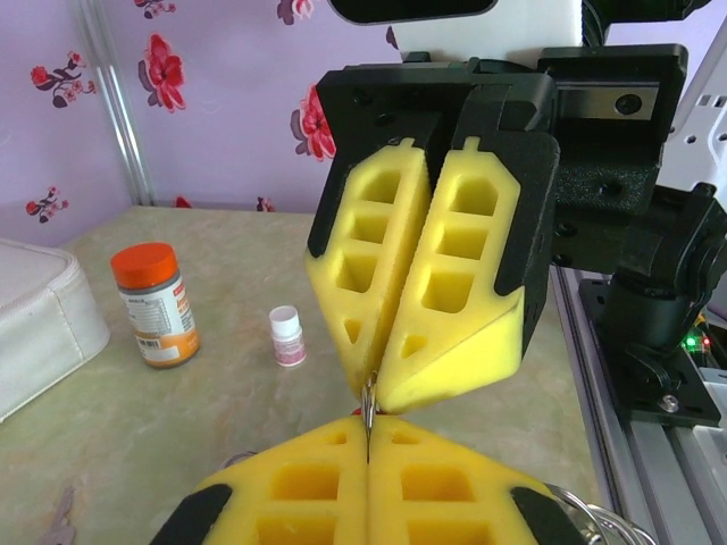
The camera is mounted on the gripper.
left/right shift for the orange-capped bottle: Left 19 centimetres
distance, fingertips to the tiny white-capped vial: 31 centimetres
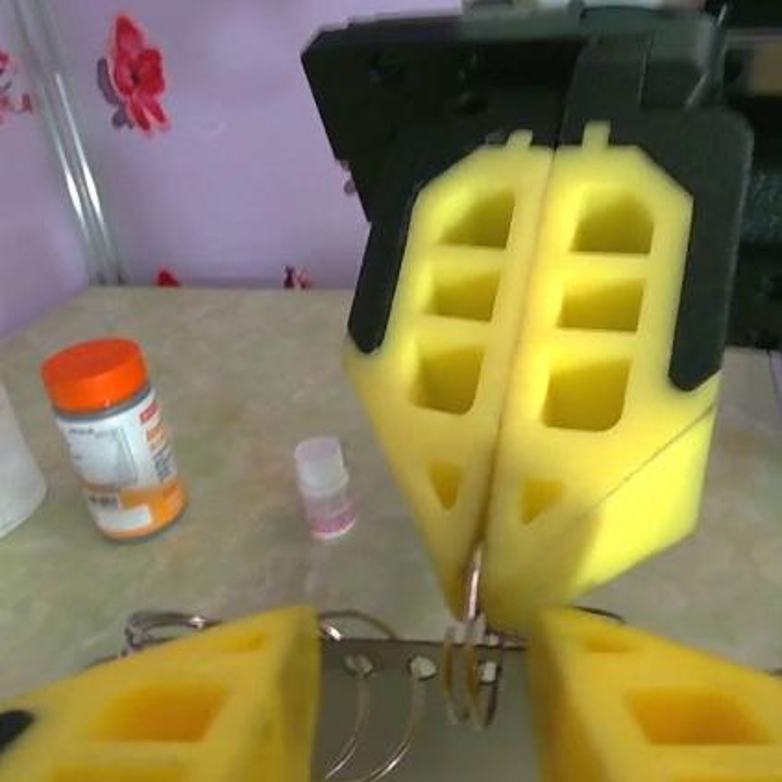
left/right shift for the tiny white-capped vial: Left 6 centimetres
